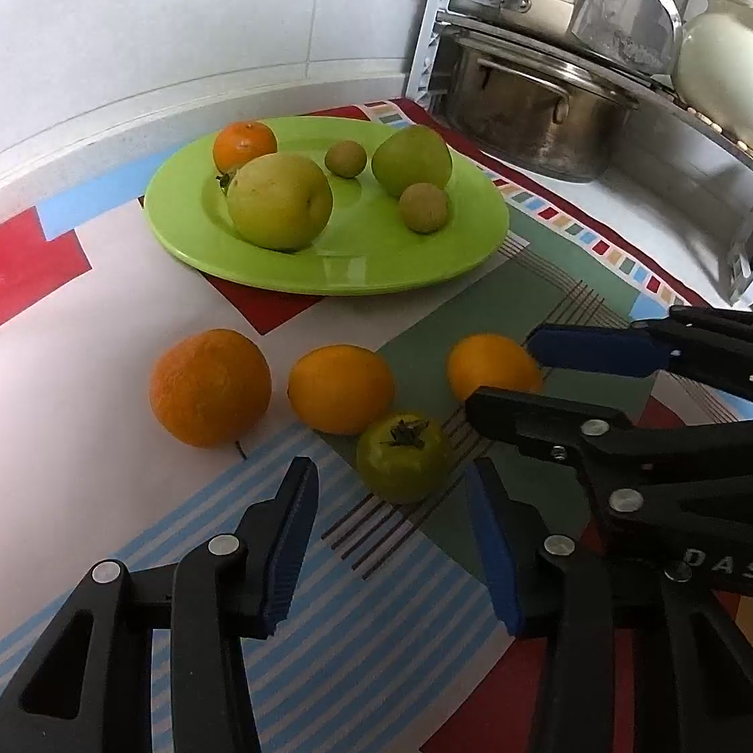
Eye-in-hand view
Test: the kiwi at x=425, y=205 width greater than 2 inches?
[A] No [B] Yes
[A]
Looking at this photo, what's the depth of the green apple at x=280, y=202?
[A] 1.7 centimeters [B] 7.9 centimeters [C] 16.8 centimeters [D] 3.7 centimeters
[C]
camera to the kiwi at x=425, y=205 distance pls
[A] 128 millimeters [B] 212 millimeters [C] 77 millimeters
[B]
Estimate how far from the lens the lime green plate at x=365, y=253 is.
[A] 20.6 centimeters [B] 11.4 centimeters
[A]
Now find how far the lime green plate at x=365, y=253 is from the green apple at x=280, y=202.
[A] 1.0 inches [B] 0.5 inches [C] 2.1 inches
[C]
